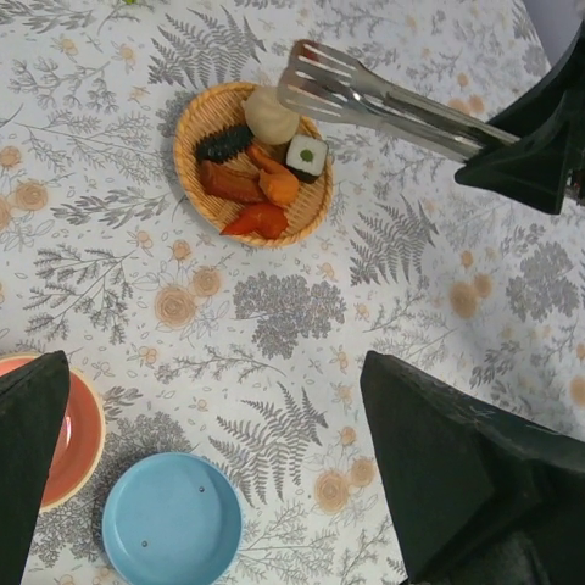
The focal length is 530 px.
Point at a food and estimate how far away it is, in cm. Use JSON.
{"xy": [271, 121], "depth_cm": 52.0}
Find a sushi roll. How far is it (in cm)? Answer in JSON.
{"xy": [307, 149], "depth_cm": 54.5}
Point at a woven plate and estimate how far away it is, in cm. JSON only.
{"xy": [213, 112], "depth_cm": 53.2}
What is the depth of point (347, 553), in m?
0.506
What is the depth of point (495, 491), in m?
0.078
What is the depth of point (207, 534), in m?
0.437
